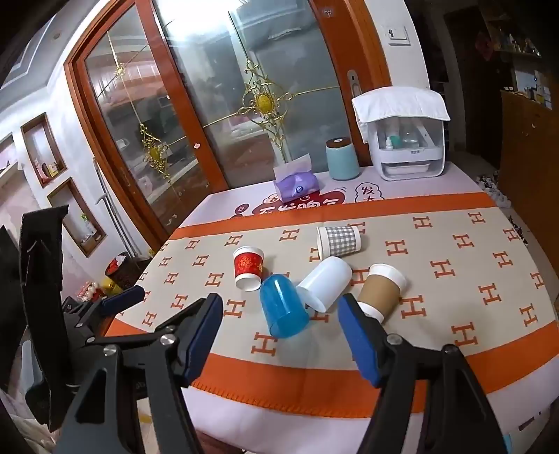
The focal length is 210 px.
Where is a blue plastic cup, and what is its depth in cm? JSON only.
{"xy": [286, 316], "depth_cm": 31.3}
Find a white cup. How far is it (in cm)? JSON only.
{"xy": [327, 281], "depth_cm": 35.5}
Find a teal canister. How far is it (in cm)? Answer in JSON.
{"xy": [340, 150], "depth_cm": 64.7}
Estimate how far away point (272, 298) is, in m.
0.348
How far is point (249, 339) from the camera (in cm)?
36.5
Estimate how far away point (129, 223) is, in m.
1.327
